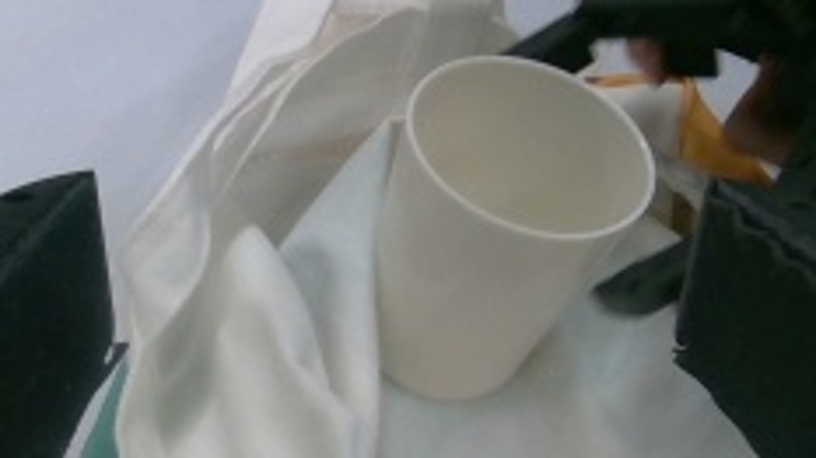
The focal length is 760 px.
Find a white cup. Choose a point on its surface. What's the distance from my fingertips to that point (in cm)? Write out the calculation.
Where the fingertips would meet: at (380, 257), depth ≈ 10.8 cm
White cup: at (523, 169), depth ≈ 25.1 cm
Ahead = object depth - fingertip depth = 25.1 - 10.8 = 14.3 cm
Right of the fingertips ≈ 5.3 cm
Down from the fingertips ≈ -3.5 cm
Distance = √(ahead² + right² + down²) = √(14.3² + 5.3² + (-3.5)²) = 15.6 cm
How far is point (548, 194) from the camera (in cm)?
25.0
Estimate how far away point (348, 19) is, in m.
0.26
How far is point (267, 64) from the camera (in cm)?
23.9
